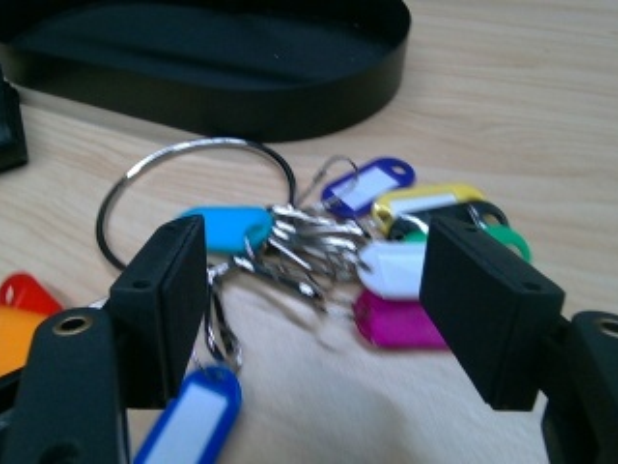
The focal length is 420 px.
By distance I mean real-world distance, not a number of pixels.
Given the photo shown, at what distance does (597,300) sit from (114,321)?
15.2cm

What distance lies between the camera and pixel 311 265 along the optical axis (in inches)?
5.93

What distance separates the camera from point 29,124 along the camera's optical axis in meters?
0.23

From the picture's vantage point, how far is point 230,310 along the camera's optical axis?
14.4 centimetres

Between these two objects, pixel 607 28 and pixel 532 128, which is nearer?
pixel 532 128

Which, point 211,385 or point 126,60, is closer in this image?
point 211,385

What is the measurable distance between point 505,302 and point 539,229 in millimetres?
110

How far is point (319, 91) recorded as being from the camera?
192 millimetres

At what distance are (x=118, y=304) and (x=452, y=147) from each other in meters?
0.18

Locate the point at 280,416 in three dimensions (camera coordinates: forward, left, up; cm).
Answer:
(12.1, 0.8, -5.3)

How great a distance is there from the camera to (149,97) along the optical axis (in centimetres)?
21.0

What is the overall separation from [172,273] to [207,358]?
66 millimetres

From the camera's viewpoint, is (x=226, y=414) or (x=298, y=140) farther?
(x=298, y=140)

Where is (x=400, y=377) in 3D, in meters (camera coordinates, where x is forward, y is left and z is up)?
(0.128, -0.027, -0.044)

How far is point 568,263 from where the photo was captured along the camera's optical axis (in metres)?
0.16

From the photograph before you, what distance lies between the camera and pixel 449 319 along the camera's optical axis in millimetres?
92

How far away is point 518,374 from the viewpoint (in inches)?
2.99
